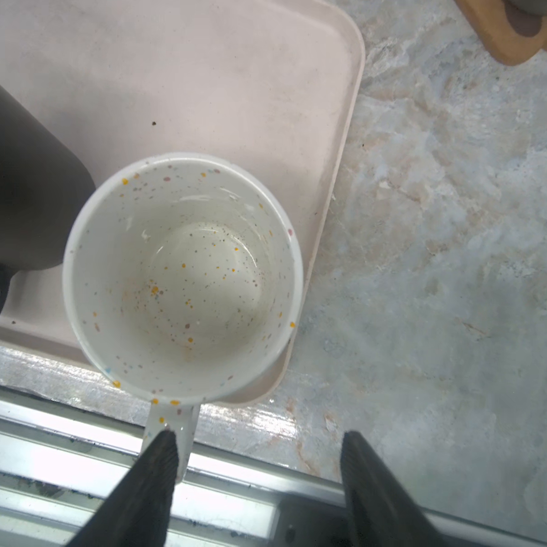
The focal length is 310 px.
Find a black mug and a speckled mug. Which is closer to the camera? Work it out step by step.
Black mug: pixel (25, 188), depth ≈ 13.3 cm
Speckled mug: pixel (183, 279), depth ≈ 20.5 cm
Comparison: 13.3 < 20.5
Closer: black mug
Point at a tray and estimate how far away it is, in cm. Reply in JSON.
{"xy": [223, 71], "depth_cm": 21.8}
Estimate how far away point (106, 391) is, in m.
0.20
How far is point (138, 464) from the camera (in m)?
0.08
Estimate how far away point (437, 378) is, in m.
0.23
